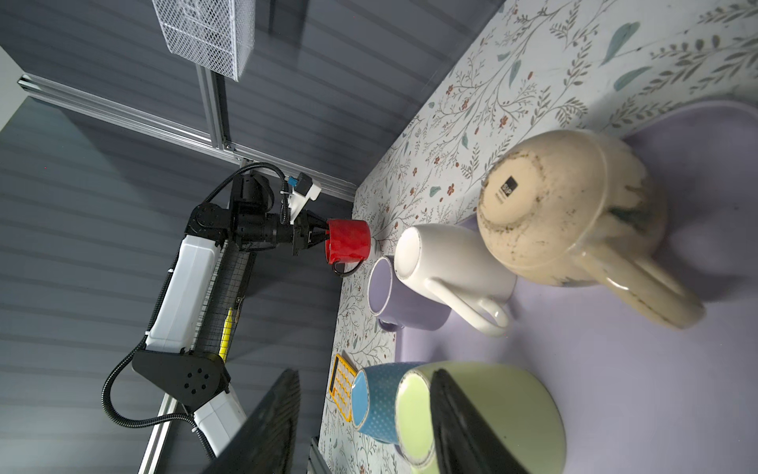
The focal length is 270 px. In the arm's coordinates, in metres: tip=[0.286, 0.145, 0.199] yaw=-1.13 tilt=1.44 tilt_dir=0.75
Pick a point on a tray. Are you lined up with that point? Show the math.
Tray: pixel (653, 390)
Where the gripper would land if lowered straight down: (661, 426)
Gap right in the picture ≈ 0.007 m, after correcting for the viewing angle (in raw pixels, the point is left of the landing spot)
Gap up in the picture ≈ 0.015 m
Picture right, in the arm's axes = (cos(yaw), sin(yaw)) = (cos(-1.13), sin(-1.13)) = (0.427, -0.904)
Picture up, in the arm's axes = (-sin(yaw), cos(yaw)) = (0.904, 0.427)
Move = gap right × picture right + gap up × picture up = 0.007 × (0.427, -0.904) + 0.015 × (0.904, 0.427) = (0.017, 0.000) m
Goal = tip + move = (0.286, 0.145) + (0.017, 0.000) = (0.303, 0.145) m
Length of the move = √(0.017² + 0.000²) = 0.017 m
Lined up (within 0.02 m)? 0.017 < 0.02, so yes
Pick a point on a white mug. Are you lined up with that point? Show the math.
White mug: pixel (446, 265)
Where the gripper would land if lowered straight down: (661, 426)
Gap right in the picture ≈ -0.051 m
Gap up in the picture ≈ 0.118 m
Picture right, in the arm's axes = (cos(yaw), sin(yaw)) = (cos(-1.13), sin(-1.13)) = (0.427, -0.904)
Picture up, in the arm's axes = (-sin(yaw), cos(yaw)) = (0.904, 0.427)
Move = gap right × picture right + gap up × picture up = -0.051 × (0.427, -0.904) + 0.118 × (0.904, 0.427) = (0.085, 0.096) m
Goal = tip + move = (0.286, 0.145) + (0.085, 0.096) = (0.371, 0.241) m
Length of the move = √(0.085² + 0.096²) = 0.128 m
Lined up (within 0.02 m)? 0.128 ≥ 0.02, so no
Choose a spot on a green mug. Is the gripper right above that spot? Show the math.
Green mug: pixel (509, 397)
Where the gripper would land if lowered straight down: (661, 426)
Gap right in the picture ≈ -0.062 m
Gap up in the picture ≈ 0.024 m
Picture right, in the arm's axes = (cos(yaw), sin(yaw)) = (cos(-1.13), sin(-1.13)) = (0.427, -0.904)
Picture up, in the arm's axes = (-sin(yaw), cos(yaw)) = (0.904, 0.427)
Move = gap right × picture right + gap up × picture up = -0.062 × (0.427, -0.904) + 0.024 × (0.904, 0.427) = (-0.005, 0.066) m
Goal = tip + move = (0.286, 0.145) + (-0.005, 0.066) = (0.281, 0.211) m
Length of the move = √((-0.005)² + 0.066²) = 0.066 m
Lined up (within 0.02 m)? 0.066 ≥ 0.02, so no
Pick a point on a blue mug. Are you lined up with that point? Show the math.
Blue mug: pixel (377, 380)
Where the gripper would land if lowered straight down: (661, 426)
Gap right in the picture ≈ -0.175 m
Gap up in the picture ≈ 0.060 m
Picture right, in the arm's axes = (cos(yaw), sin(yaw)) = (cos(-1.13), sin(-1.13)) = (0.427, -0.904)
Picture up, in the arm's axes = (-sin(yaw), cos(yaw)) = (0.904, 0.427)
Move = gap right × picture right + gap up × picture up = -0.175 × (0.427, -0.904) + 0.060 × (0.904, 0.427) = (-0.020, 0.184) m
Goal = tip + move = (0.286, 0.145) + (-0.020, 0.184) = (0.266, 0.329) m
Length of the move = √((-0.020)² + 0.184²) = 0.185 m
Lined up (within 0.02 m)? 0.185 ≥ 0.02, so no
